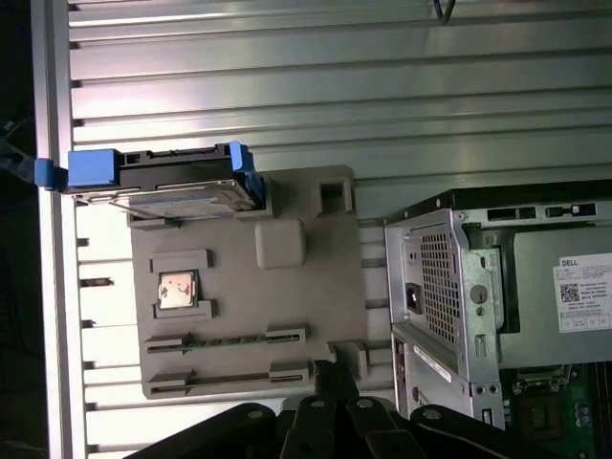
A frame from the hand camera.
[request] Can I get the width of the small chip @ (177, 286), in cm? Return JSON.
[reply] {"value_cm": 3.4}
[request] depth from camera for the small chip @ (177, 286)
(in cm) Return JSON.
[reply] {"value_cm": 35.2}
